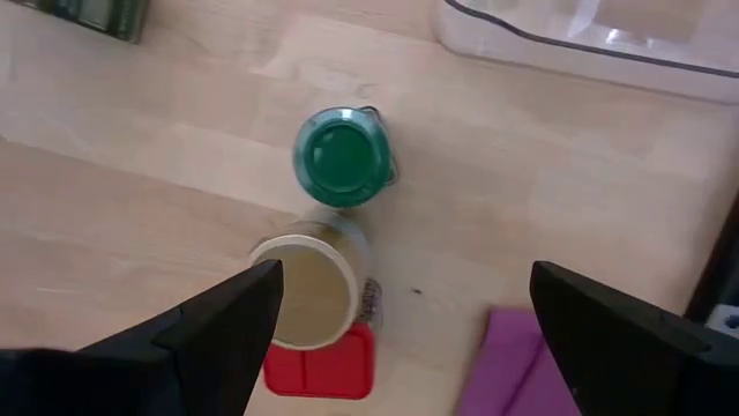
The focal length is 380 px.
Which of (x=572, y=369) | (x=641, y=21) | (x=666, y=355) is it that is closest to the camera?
(x=666, y=355)

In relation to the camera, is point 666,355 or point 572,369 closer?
point 666,355

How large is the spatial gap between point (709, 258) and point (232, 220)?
1.141 feet

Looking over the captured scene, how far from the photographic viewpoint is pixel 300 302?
17.6 centimetres

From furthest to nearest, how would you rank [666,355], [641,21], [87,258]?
[87,258] > [641,21] > [666,355]

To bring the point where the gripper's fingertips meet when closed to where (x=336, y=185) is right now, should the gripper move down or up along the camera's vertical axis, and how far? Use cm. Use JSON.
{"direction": "up", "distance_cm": 2.9}

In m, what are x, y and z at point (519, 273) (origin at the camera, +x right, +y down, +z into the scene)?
(0.110, 0.047, 0.277)

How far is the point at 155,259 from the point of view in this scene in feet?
0.992

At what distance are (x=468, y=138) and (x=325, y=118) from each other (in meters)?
0.134

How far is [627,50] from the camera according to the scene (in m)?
0.243

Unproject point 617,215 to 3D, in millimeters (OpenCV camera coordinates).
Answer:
(174, 4, 262)

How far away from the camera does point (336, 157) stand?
0.163 metres

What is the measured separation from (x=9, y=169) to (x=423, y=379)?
14.71 inches

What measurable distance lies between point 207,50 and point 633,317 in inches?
11.55

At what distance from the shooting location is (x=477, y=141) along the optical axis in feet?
0.863

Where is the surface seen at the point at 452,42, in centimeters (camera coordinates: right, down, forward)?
(5.5, -11.4, 25.2)

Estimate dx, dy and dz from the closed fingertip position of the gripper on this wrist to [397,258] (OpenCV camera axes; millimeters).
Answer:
(10, 18, 174)

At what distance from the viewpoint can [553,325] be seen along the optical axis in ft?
0.307

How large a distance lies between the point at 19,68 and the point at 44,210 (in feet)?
0.362

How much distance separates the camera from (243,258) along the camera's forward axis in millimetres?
295

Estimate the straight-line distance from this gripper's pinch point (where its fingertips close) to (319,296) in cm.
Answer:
7.7

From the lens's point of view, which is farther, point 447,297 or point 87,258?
point 87,258

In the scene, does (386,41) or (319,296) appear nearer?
(319,296)

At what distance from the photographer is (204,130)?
28.0 cm

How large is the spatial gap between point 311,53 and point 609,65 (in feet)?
0.659

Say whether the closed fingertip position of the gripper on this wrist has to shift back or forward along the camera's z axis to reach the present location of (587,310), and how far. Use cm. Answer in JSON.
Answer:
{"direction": "back", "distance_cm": 2.8}

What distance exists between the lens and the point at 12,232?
0.310 m
